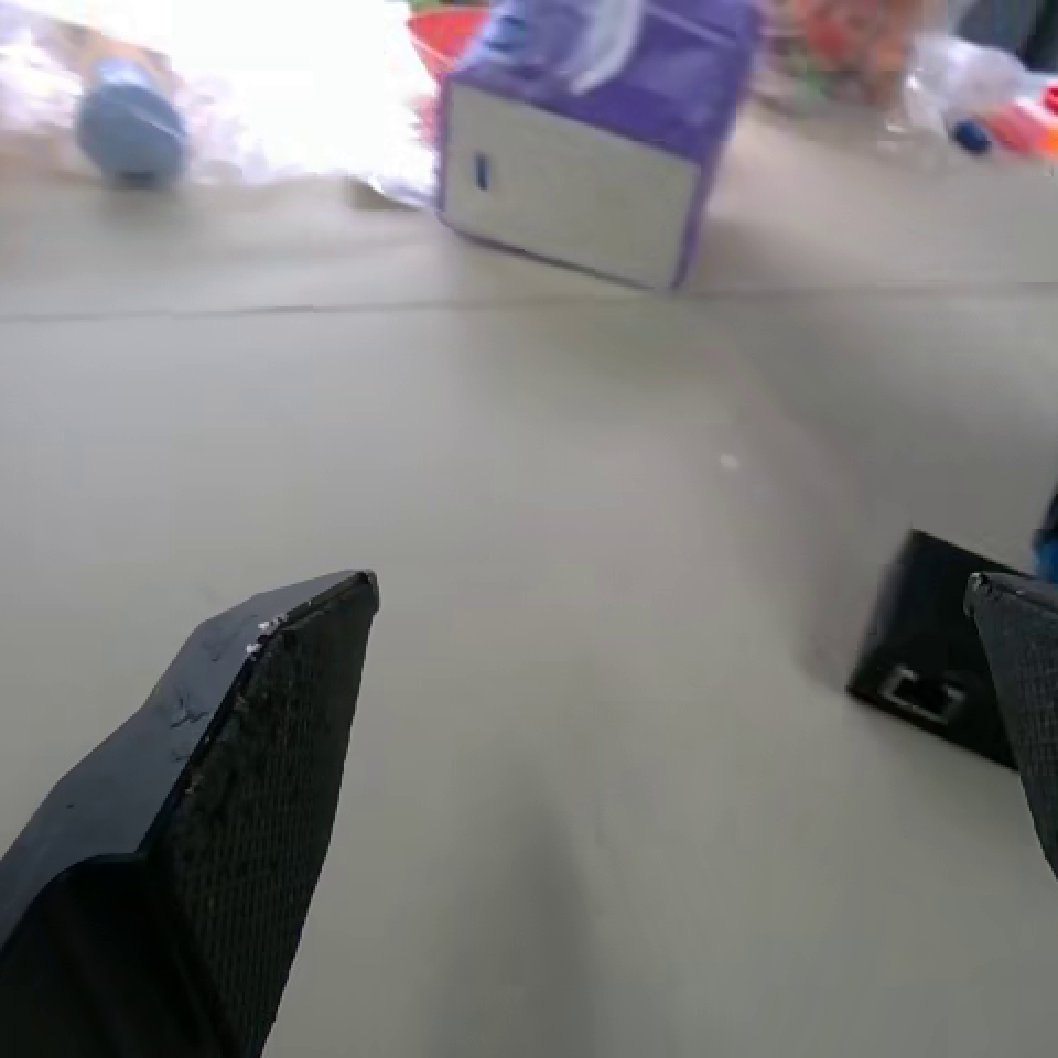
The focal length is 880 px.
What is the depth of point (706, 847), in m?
0.15
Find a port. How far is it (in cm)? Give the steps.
Position in the image: (911, 693)
Edge pixels: (886, 680), (957, 709)
Apparent size = sqrt((957 - 886)**2 + (709 - 680)**2) = 77 px
Actual size ~ 1.5 cm
Distance from the camera = focal length * actual size / apparent size = 880 * 1.5 / 77 = 17.1 cm
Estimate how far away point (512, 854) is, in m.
0.14
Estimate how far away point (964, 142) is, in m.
0.47
